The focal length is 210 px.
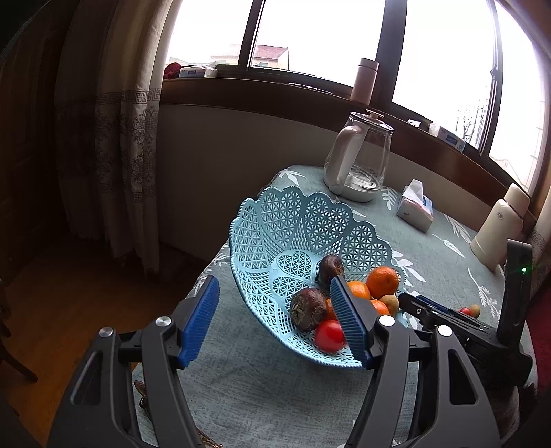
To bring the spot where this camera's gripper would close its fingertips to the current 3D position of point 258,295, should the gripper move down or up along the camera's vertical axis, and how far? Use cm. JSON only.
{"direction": "down", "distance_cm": 3.0}

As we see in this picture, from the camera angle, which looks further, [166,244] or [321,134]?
[166,244]

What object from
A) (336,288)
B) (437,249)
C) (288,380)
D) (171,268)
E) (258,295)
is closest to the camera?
(336,288)

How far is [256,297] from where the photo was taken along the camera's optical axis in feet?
0.603

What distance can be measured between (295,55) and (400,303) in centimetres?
86.4

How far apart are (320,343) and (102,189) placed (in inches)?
40.78

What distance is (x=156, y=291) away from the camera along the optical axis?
3.016 ft

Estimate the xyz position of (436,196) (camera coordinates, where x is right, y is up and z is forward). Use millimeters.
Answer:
(581, 107, 588)

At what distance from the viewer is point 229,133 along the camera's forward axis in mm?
687

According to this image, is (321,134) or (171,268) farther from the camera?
(171,268)

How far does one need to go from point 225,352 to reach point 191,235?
0.909 m

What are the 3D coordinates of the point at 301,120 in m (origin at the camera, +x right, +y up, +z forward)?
(0.089, 0.333, 0.607)

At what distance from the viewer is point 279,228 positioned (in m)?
0.262

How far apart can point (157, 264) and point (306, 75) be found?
1.083m

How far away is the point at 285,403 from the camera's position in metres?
0.129

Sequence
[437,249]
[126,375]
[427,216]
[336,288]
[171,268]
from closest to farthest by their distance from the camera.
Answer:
[126,375] < [336,288] < [437,249] < [427,216] < [171,268]

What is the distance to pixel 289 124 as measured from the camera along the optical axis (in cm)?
62.3

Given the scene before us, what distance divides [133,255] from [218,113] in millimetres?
908

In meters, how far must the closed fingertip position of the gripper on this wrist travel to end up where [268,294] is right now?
0.085

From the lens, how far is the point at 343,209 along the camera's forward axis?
0.285 m

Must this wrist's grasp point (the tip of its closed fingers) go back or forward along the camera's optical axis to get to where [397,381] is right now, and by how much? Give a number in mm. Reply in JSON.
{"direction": "back", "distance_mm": 88}

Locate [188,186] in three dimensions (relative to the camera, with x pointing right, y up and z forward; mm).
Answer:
(-361, 167, 845)

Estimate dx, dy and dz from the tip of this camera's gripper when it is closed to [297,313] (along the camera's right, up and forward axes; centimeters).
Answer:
(2.1, -4.3, 4.7)

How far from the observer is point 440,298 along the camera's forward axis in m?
0.257

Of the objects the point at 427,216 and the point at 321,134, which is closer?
the point at 427,216

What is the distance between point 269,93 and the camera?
587mm

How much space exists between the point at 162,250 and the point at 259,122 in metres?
0.864
